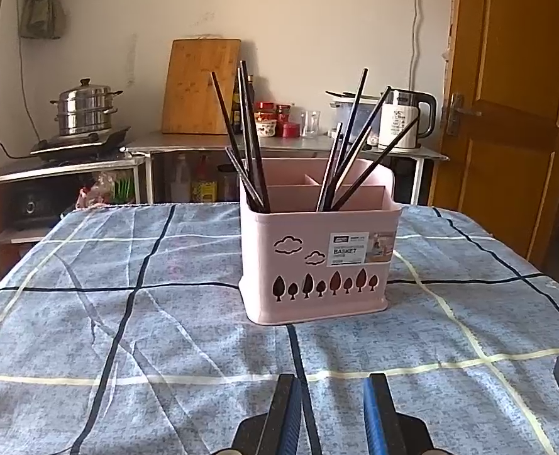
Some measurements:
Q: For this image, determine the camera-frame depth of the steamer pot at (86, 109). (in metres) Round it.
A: around 1.3 m
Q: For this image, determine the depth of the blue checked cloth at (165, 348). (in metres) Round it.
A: around 0.3 m
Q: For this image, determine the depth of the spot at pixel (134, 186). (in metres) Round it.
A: around 1.4 m
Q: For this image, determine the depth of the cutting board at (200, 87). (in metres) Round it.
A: around 1.6 m
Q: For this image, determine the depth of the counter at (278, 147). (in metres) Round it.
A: around 1.3 m
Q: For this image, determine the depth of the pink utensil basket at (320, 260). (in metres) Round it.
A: around 0.4 m
